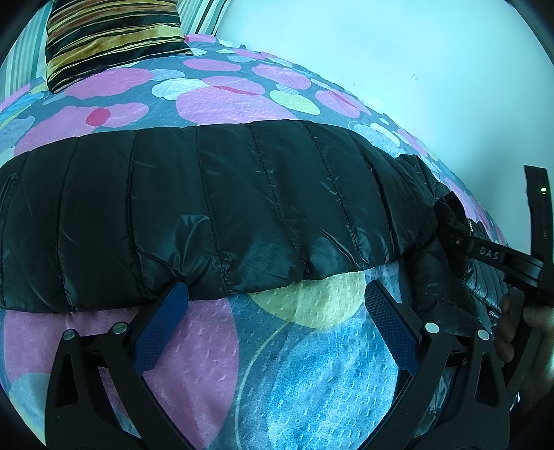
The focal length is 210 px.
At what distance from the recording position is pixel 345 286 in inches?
5.45

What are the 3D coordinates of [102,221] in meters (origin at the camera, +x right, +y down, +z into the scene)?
(-0.093, -0.001, 0.086)

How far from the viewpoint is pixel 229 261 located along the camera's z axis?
112 mm

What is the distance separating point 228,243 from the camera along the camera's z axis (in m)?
0.117

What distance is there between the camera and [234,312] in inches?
4.14

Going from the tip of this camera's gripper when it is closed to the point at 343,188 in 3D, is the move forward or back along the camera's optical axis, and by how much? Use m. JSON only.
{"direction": "forward", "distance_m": 0.034}

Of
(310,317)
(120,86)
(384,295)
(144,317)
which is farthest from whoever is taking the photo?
(120,86)

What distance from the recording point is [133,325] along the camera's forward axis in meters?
0.063

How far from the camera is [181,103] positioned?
8.50 inches

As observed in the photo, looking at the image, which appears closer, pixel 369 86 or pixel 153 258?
pixel 153 258

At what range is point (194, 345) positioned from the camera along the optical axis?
0.085m

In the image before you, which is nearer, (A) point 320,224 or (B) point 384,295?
(B) point 384,295

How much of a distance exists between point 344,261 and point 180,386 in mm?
127

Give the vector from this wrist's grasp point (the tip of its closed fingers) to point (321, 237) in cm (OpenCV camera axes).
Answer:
(3.0, -2.5, 1.0)

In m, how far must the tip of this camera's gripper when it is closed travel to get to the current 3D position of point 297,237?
0.030

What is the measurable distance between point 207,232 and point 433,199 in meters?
0.291

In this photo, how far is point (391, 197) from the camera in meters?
0.179

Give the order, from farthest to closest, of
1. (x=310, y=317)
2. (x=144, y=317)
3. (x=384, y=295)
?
1. (x=310, y=317)
2. (x=384, y=295)
3. (x=144, y=317)

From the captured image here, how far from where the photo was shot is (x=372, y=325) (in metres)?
0.123

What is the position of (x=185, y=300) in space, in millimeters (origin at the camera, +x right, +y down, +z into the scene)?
(-46, 39, 95)

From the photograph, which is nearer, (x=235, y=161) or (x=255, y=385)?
(x=255, y=385)

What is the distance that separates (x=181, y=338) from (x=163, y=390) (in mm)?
30

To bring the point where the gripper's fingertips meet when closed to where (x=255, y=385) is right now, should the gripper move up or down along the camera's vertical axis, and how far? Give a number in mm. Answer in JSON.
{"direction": "down", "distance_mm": 42}

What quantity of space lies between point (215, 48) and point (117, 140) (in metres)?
0.643

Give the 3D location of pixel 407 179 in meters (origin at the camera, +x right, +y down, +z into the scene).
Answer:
(0.145, -0.050, 0.204)

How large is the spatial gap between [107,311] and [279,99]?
0.376 meters

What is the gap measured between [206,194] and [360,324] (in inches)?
5.08
